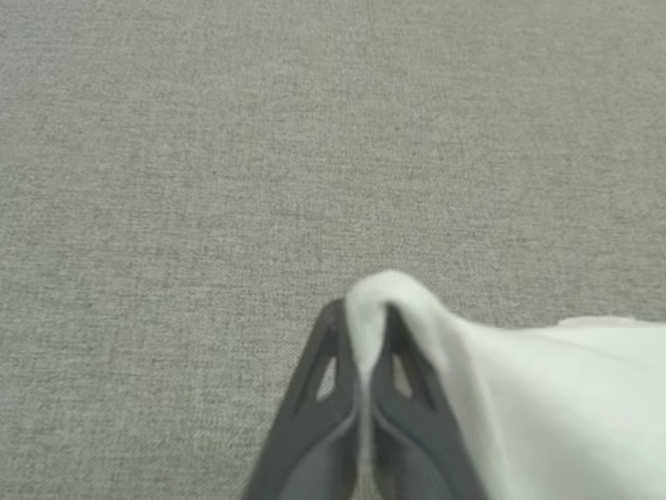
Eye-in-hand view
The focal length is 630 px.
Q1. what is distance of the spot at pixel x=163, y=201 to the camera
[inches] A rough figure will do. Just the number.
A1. 8

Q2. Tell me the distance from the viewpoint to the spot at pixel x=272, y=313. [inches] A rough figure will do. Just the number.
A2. 7

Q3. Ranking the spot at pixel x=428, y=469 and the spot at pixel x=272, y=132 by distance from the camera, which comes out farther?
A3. spot at pixel x=272, y=132

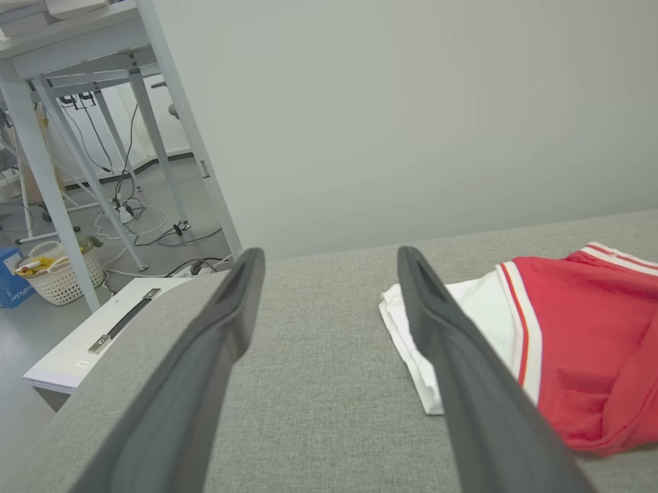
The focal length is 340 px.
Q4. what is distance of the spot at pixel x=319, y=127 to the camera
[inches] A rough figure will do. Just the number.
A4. 22

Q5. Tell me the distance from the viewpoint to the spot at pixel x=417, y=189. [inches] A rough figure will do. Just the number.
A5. 23

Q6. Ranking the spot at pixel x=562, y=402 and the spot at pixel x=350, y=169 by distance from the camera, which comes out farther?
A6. spot at pixel x=350, y=169

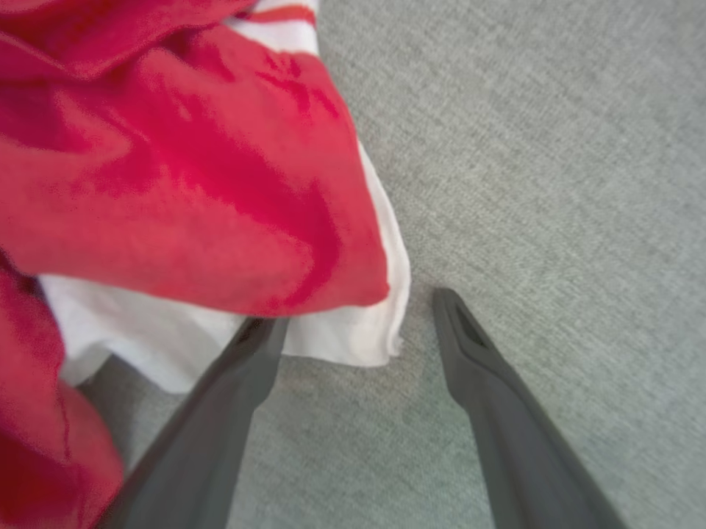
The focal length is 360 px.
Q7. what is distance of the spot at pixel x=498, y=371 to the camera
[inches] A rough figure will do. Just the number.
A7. 3

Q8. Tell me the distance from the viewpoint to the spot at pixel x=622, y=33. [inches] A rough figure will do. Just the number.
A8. 4

